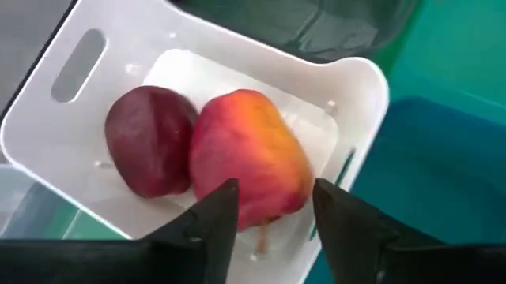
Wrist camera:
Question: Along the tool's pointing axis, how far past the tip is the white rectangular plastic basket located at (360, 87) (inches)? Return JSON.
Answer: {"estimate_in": 1.8}

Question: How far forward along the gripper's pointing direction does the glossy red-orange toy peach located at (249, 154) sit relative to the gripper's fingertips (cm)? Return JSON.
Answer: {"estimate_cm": 2.9}

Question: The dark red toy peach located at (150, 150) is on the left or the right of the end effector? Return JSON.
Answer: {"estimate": "left"}

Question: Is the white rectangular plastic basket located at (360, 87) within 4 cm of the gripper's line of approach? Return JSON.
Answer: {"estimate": false}

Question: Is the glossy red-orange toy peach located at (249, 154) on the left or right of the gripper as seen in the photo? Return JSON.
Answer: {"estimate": "left"}

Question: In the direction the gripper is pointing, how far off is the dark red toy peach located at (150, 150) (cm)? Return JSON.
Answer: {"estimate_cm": 5.4}

